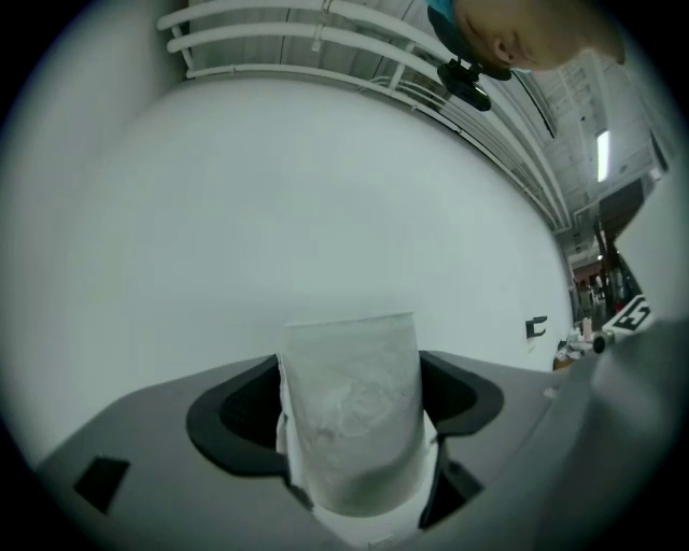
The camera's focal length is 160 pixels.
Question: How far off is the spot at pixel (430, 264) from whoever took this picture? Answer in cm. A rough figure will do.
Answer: It's 43 centimeters away.

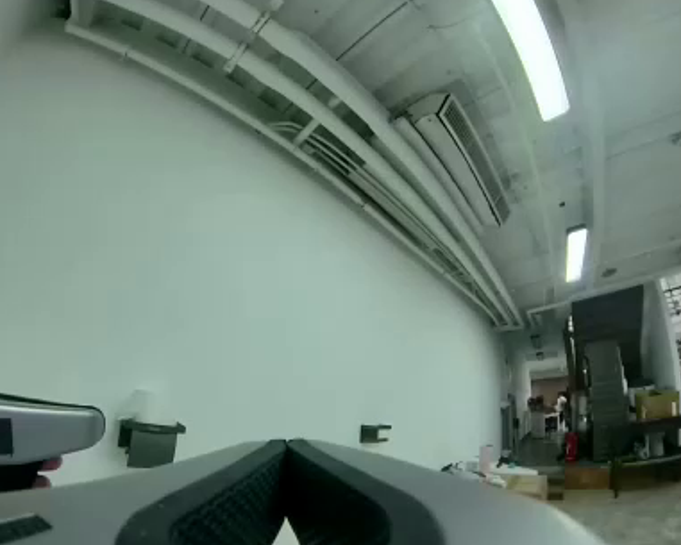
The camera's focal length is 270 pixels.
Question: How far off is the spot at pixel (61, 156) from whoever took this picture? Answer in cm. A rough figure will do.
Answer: It's 63 centimeters away.

